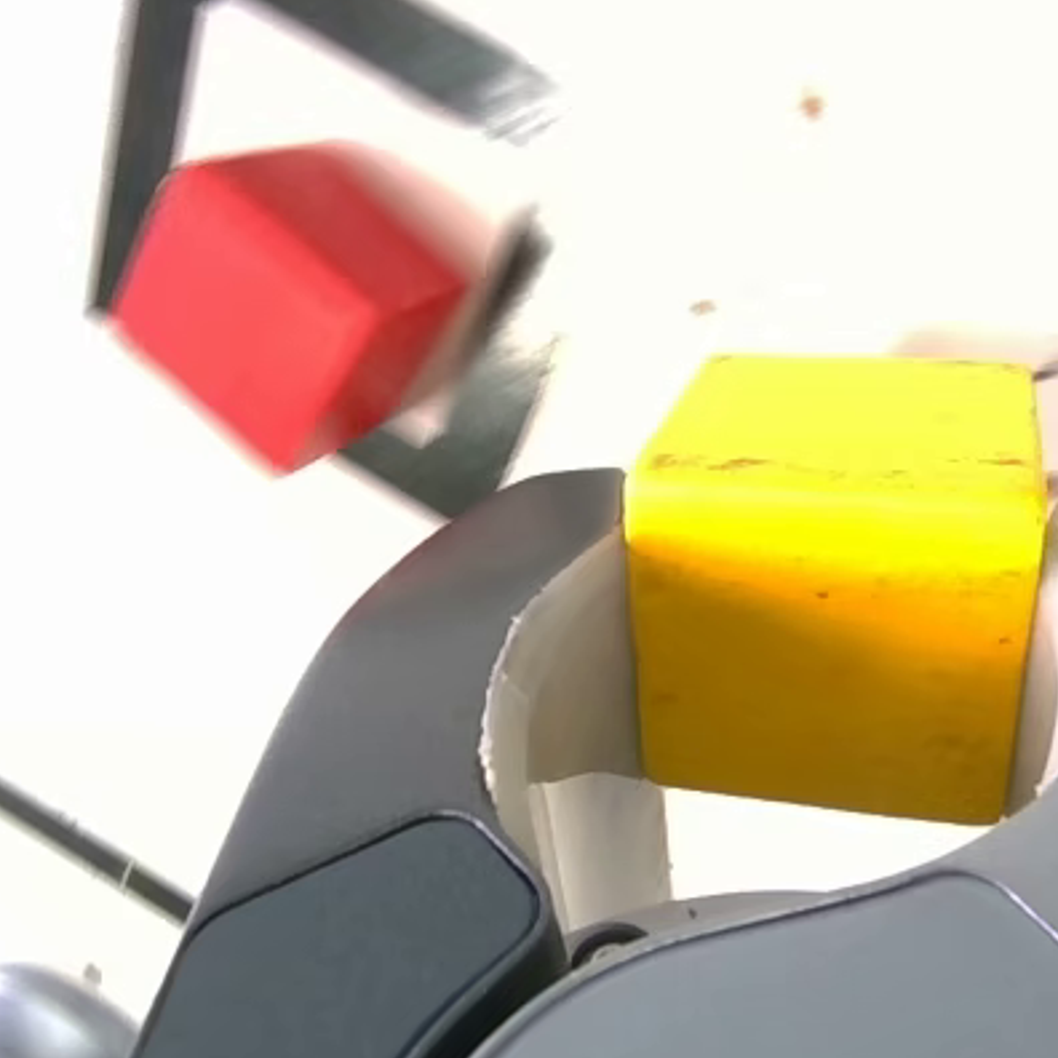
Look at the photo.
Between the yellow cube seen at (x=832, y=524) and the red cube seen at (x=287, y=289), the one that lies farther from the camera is the red cube.
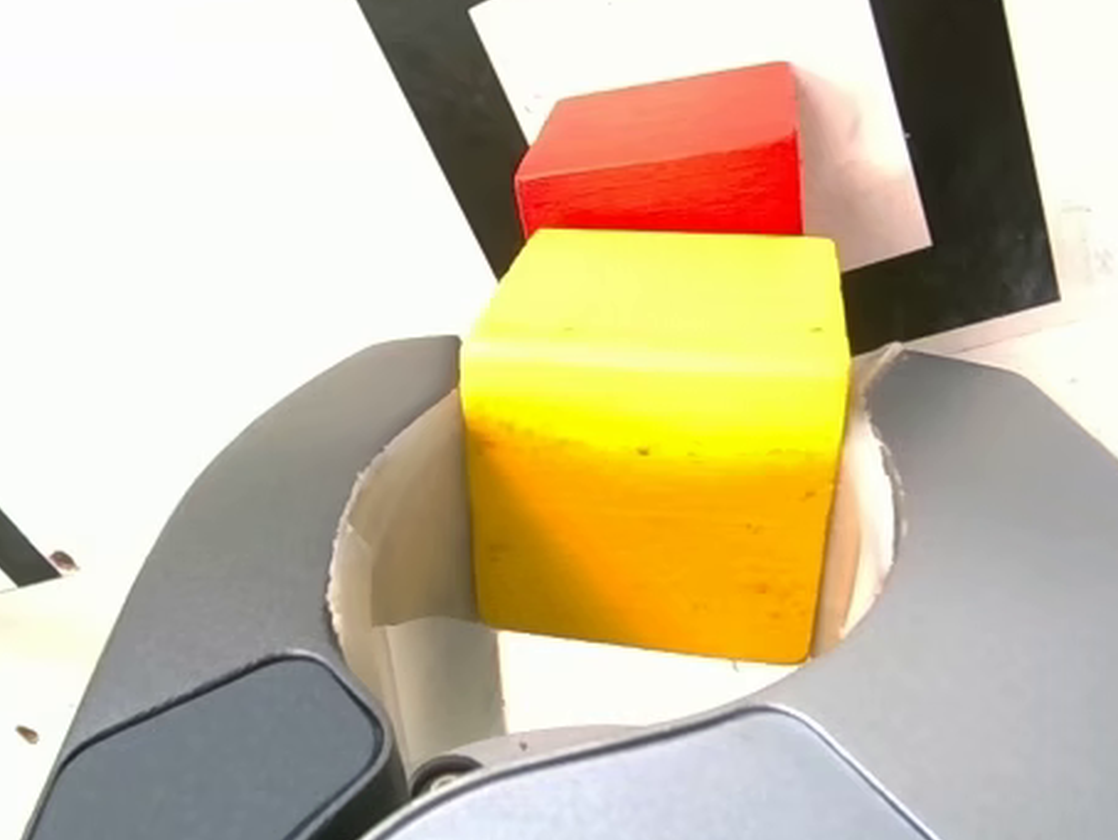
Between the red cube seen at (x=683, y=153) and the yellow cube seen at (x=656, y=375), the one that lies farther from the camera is the red cube.
